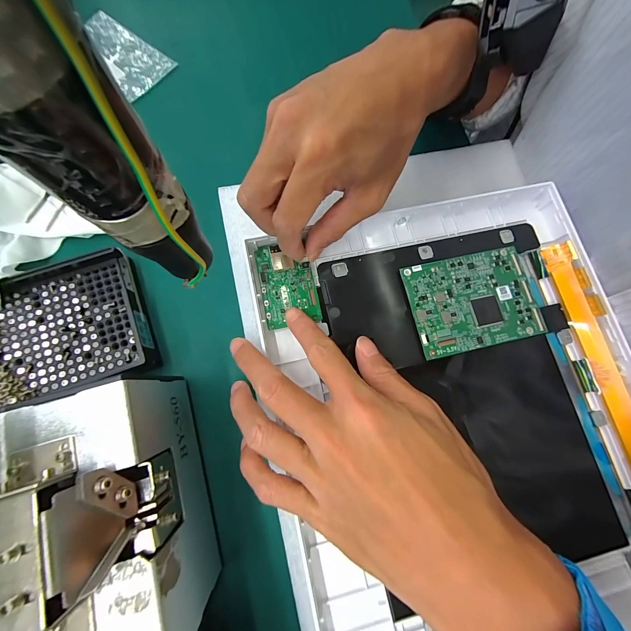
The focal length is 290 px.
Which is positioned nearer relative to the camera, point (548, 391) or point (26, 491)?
point (26, 491)

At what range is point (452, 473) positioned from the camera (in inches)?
5.21

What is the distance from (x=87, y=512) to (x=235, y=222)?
7.63 inches

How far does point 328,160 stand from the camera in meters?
0.139

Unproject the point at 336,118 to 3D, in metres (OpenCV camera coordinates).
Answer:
(0.010, -0.094, 0.139)

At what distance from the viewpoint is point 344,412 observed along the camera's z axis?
5.76 inches

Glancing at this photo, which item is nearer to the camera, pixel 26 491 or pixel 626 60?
pixel 26 491

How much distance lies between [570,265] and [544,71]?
14.8 cm

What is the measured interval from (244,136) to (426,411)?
60.8 cm

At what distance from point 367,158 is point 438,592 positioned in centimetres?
19.4

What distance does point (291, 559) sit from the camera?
182mm

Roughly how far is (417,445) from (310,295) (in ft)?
0.393

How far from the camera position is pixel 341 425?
5.71 inches

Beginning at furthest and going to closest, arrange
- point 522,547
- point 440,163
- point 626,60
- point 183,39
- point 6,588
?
point 183,39 > point 440,163 > point 626,60 > point 522,547 > point 6,588

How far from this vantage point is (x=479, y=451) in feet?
1.355

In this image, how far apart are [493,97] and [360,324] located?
0.773 feet

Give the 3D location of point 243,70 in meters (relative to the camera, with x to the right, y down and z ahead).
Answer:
(-0.117, -0.396, 0.469)

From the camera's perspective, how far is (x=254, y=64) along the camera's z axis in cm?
46.4

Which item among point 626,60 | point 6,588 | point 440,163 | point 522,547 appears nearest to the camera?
point 6,588

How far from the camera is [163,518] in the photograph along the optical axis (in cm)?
13.6

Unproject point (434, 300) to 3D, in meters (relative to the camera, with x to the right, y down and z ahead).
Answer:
(0.087, -0.011, 0.212)

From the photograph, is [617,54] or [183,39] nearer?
[617,54]

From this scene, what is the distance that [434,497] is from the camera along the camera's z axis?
12.5cm
